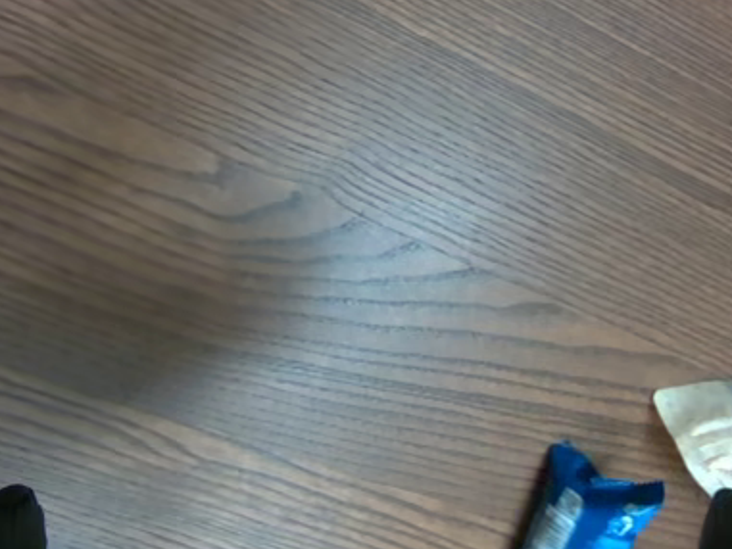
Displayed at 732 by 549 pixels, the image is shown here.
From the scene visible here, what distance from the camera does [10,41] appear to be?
0.262 metres

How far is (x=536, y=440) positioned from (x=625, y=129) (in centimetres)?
17.0

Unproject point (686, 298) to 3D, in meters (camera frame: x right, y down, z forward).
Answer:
(0.177, 0.013, 0.343)

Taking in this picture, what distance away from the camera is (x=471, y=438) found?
0.324 metres

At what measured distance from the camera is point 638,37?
1.057 ft

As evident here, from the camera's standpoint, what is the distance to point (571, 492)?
311mm

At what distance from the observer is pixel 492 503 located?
1.084 ft

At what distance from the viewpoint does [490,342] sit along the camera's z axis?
1.053 feet

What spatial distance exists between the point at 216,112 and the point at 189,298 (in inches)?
3.35

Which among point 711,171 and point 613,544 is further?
point 711,171

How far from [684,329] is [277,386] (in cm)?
22.6

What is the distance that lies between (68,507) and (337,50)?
246 mm

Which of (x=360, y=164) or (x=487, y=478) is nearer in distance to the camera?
(x=360, y=164)

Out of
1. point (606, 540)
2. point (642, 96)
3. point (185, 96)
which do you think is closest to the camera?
point (185, 96)

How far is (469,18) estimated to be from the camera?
30.3cm

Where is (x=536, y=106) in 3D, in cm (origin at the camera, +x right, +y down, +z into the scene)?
(8.5, -8.3, 31.4)

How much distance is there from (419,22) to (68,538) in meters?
0.294

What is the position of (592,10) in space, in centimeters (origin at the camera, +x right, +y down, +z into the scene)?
(11.3, -13.1, 31.6)

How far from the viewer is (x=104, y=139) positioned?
10.76 inches

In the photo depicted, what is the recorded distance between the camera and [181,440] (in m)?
0.292

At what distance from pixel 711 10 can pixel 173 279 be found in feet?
1.002

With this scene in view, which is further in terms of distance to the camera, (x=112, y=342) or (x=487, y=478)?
(x=487, y=478)

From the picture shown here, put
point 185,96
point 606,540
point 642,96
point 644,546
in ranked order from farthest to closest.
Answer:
point 644,546
point 642,96
point 606,540
point 185,96
